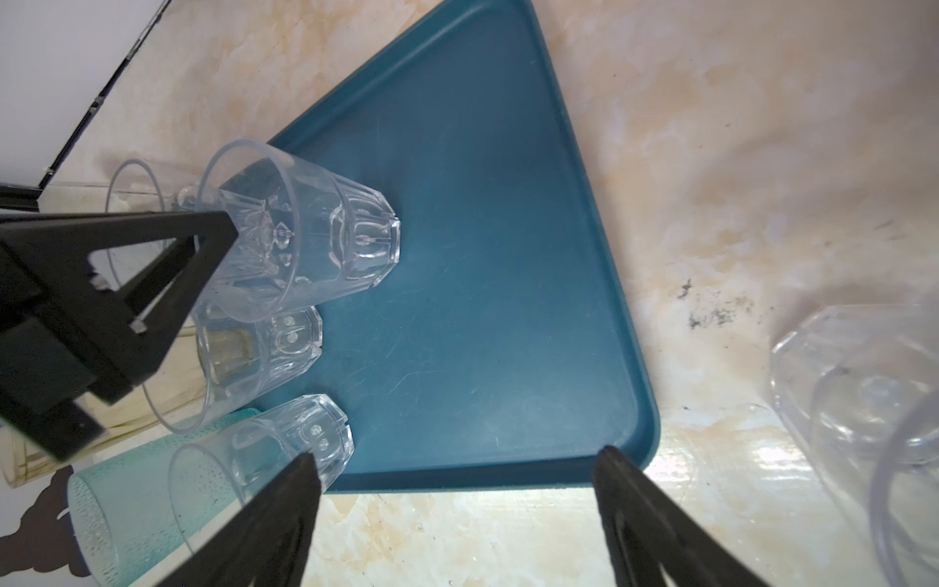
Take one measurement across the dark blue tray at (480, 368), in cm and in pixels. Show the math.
True span: about 28.4 cm
Edge pixels: (358, 70), (481, 487)
Apparent span = sqrt((481 - 358)^2 + (487 - 70)^2) = 435 px
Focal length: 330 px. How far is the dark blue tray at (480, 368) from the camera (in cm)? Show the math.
Distance = focal length * true span / apparent span = 330 * 28.4 / 435 = 21.5 cm
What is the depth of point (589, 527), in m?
0.193
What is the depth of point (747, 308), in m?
0.155
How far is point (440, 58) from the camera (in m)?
0.214
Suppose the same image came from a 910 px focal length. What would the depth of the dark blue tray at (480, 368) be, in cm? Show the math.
Distance = focal length * true span / apparent span = 910 * 28.4 / 435 = 59.4 cm
